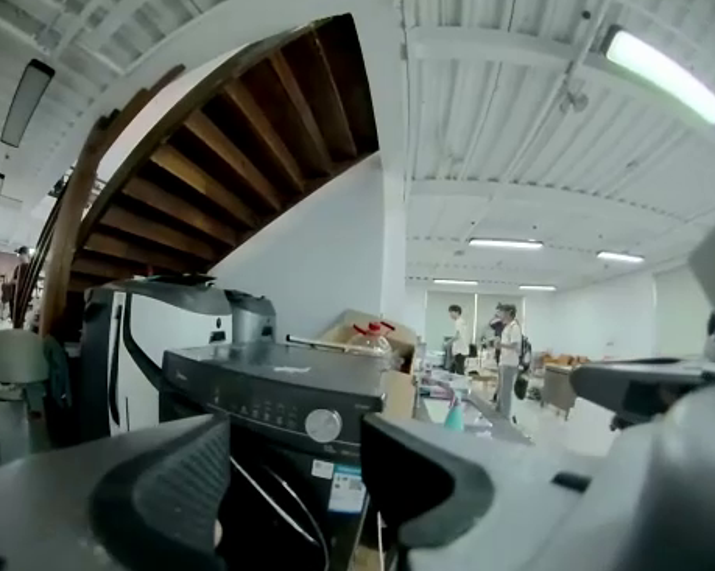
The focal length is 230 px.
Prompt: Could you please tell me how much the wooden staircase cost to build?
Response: I'm sorry, but the cost of the staircase can't be told from the photo.

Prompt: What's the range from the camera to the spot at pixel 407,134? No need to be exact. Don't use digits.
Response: five feet

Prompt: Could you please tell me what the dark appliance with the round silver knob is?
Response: It appears to be a front-loading washing machine.

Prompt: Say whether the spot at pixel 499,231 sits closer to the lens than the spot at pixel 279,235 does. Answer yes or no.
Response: no

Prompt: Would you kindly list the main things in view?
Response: Gripper jaws, washing machine, wooden stairs, cardboard box, clear container with red top, people, ceiling lights.

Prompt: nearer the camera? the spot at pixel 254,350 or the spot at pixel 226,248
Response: the spot at pixel 254,350

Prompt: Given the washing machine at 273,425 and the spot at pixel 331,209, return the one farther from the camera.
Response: the spot at pixel 331,209

